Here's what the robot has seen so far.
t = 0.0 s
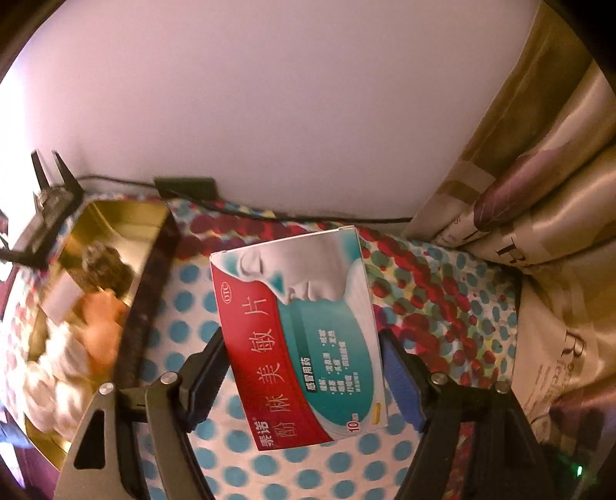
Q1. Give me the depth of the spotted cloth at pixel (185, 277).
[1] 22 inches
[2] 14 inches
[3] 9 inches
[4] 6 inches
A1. 3

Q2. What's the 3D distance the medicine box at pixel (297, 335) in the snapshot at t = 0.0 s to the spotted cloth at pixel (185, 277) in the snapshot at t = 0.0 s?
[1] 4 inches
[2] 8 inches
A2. 2

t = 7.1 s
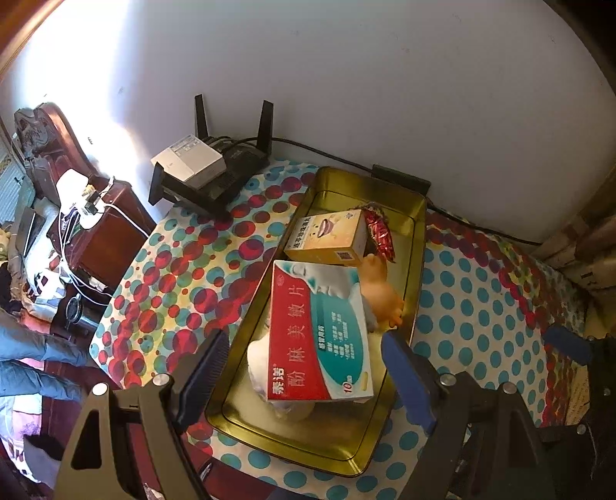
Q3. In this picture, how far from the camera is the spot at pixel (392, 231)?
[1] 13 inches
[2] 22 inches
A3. 1

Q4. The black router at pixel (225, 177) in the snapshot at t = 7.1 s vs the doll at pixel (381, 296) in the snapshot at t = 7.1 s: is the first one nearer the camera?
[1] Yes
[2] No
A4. 2

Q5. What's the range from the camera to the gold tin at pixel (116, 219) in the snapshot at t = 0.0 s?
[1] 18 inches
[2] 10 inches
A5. 2

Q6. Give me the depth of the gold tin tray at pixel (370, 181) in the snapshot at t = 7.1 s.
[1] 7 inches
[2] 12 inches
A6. 2

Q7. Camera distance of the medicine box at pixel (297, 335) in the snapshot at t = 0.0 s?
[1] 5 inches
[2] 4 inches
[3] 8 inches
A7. 2

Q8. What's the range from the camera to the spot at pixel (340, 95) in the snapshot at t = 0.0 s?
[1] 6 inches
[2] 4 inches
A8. 1

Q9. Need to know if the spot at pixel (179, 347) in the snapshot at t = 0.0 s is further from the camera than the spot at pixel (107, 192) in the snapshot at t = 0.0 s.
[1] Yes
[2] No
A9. 2

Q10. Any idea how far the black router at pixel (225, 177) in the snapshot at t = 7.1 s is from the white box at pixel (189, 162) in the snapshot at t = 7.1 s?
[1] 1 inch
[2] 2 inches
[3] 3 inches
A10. 3

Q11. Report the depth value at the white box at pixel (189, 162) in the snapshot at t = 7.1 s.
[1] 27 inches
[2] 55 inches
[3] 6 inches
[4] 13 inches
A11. 4

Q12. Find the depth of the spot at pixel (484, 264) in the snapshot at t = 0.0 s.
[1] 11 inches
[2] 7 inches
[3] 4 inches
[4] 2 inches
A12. 1

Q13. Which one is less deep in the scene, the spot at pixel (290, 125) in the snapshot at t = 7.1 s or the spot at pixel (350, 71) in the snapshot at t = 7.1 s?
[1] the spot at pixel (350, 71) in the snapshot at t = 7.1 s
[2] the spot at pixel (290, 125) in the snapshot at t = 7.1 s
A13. 1

